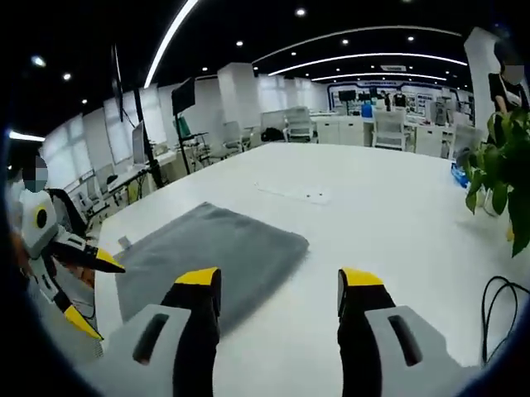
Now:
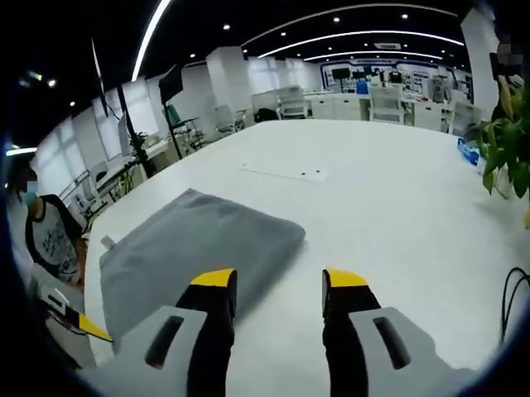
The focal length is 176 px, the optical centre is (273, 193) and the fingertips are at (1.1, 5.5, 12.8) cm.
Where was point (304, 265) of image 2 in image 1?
[308, 272]
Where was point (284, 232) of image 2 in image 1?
[291, 243]
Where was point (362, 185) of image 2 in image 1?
[358, 207]
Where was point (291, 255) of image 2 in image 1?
[295, 263]
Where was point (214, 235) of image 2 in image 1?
[231, 243]
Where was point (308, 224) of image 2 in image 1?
[311, 238]
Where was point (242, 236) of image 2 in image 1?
[256, 245]
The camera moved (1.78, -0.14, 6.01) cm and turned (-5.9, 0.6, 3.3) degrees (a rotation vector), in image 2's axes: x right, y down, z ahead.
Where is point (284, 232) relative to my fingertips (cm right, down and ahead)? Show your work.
Same point in image 1: (291, 243)
Lens distortion: small
Without the rotation = (291, 243) rotated by (5.9, -0.6, -3.3) degrees = (291, 223)
Shift in y = 223 - 232 = -9 px, too small to triangulate
Estimated depth: about 25.0 cm
Right of the camera: about 1.5 cm
Down from the camera: about 5.7 cm
From the fingertips = (right, down, depth) - fingertips = (1.5, 5.7, 25.0) - (1.1, 5.5, 12.8) = (0.4, 0.2, 12.2) cm
Between the fingers? no
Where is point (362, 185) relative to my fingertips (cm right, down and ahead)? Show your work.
Same point in image 1: (358, 207)
Lens distortion: small
Without the rotation = (358, 207) rotated by (5.9, -0.6, -3.3) degrees = (356, 184)
Shift in x = 356 - 362 = -6 px, too small to triangulate
Estimated depth: about 30.4 cm
Right of the camera: about 16.8 cm
Down from the camera: about -1.5 cm
From the fingertips = (right, down, depth) - fingertips = (16.8, -1.5, 30.4) - (1.1, 5.5, 12.8) = (15.7, -7.0, 17.6) cm
Between the fingers? no
